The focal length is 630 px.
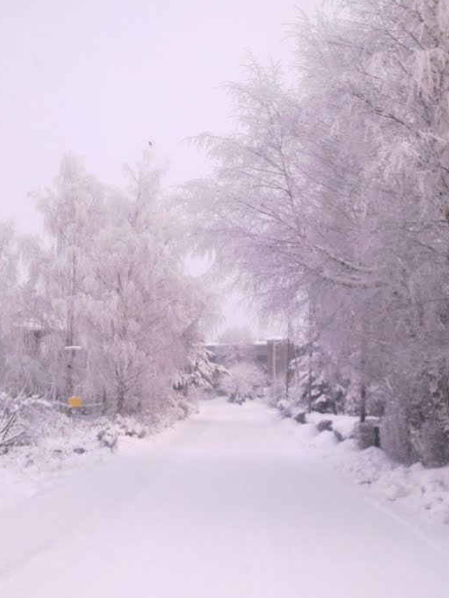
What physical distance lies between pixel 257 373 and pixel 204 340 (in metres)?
40.3

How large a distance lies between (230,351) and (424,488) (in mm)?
67398

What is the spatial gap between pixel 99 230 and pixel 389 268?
17345 mm

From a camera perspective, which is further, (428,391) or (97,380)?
(97,380)

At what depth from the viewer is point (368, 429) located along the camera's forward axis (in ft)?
49.0

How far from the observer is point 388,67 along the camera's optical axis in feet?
29.0

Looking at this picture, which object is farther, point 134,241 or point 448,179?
point 134,241

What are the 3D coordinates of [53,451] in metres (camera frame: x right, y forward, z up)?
(-3.67, 13.50, -3.28)

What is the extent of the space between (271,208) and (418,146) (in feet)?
10.3

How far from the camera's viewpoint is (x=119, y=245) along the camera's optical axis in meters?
23.4

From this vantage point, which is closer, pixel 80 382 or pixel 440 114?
pixel 440 114

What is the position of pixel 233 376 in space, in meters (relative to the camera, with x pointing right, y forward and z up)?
(0.98, 66.16, -8.21)

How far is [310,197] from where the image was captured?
11.0 metres

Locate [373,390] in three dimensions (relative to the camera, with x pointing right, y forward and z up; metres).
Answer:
(3.38, 14.01, -2.07)

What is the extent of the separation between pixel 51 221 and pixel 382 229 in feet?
61.7

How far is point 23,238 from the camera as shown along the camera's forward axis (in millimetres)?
25185

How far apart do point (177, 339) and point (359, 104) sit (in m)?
17.2

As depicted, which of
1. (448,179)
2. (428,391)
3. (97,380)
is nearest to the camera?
(448,179)

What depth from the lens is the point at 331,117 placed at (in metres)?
9.69

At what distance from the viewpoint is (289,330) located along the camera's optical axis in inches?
496

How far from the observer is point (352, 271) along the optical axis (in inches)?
409

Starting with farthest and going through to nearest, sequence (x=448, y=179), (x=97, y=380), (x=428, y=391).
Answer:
(x=97, y=380)
(x=428, y=391)
(x=448, y=179)

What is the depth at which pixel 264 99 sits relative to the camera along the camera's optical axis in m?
11.4
